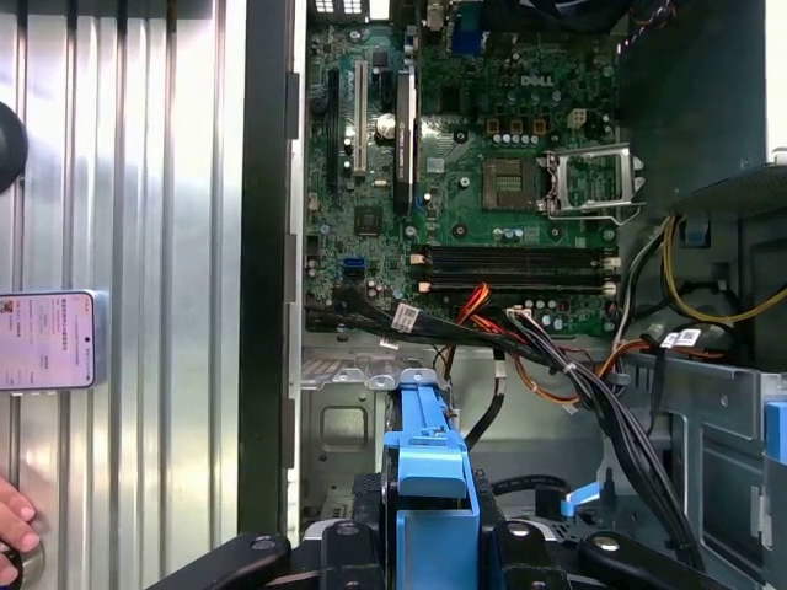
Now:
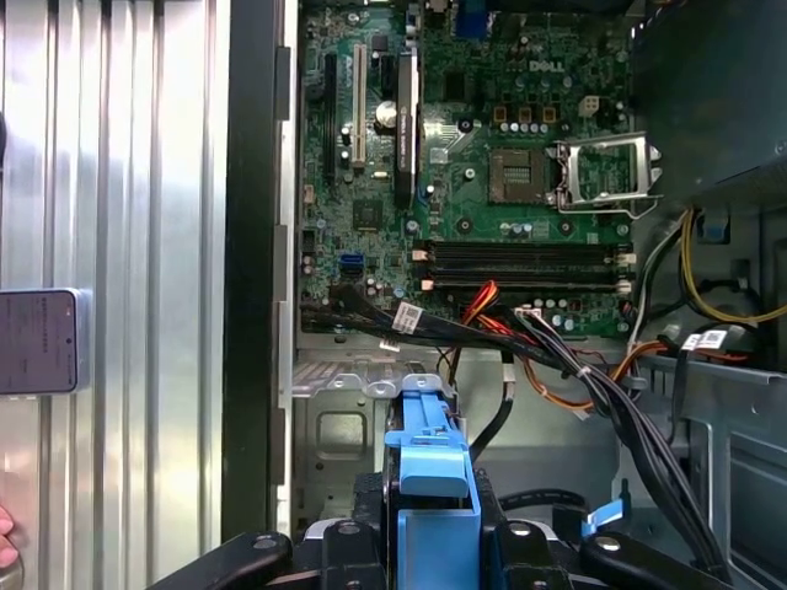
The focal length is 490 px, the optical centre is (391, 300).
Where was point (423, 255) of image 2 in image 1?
[420, 258]
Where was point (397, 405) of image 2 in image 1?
[396, 397]
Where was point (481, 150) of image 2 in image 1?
[475, 160]
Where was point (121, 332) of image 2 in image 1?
[135, 331]
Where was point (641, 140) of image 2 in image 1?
[625, 151]
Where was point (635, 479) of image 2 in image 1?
[617, 469]
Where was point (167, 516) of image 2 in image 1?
[180, 505]
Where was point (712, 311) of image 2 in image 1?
[691, 312]
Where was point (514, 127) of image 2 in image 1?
[506, 138]
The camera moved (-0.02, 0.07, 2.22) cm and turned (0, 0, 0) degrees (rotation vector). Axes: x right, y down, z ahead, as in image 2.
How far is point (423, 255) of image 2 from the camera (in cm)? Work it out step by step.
Same point in image 1: (420, 258)
Lens distortion: small
Corrected for the turn = (420, 258) rotated by (0, 0, 0) degrees = (420, 258)
Parallax in x = 420 - 423 = -3 px, too small to triangulate
Depth by eye ≈ 34.1 cm
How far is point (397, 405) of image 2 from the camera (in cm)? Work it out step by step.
Same point in image 1: (396, 397)
Lens distortion: small
Corrected for the turn = (396, 397) rotated by (0, 0, 0) degrees = (396, 397)
Parallax in y = 397 - 405 = -8 px, too small to triangulate
Depth by eye ≈ 21.1 cm
